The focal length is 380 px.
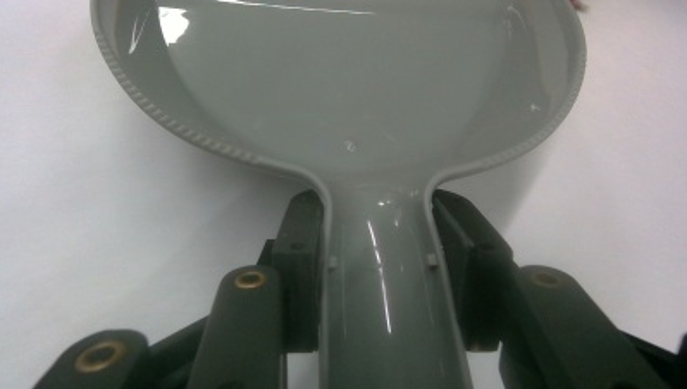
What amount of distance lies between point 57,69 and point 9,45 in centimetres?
2.8

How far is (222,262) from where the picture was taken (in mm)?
154

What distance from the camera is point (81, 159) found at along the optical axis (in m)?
0.165

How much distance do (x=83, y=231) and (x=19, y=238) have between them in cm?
2.3

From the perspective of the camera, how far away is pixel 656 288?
0.177 metres

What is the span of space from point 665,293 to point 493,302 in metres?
0.163

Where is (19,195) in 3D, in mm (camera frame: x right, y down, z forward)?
(-136, 0, 155)

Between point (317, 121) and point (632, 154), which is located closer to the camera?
point (317, 121)

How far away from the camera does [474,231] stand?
0.078 metres

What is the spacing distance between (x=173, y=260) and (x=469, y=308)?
12.2 centimetres

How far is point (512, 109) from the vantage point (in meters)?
0.138

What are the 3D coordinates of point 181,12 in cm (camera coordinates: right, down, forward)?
(-6.8, -7.7, 15.7)

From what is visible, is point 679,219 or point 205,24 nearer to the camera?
point 205,24

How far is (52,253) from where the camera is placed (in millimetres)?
147

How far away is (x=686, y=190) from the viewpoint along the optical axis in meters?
0.204

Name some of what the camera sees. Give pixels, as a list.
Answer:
- dustpan handle (389, 281)

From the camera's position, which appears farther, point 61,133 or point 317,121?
point 61,133

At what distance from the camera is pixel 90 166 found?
16.4 centimetres
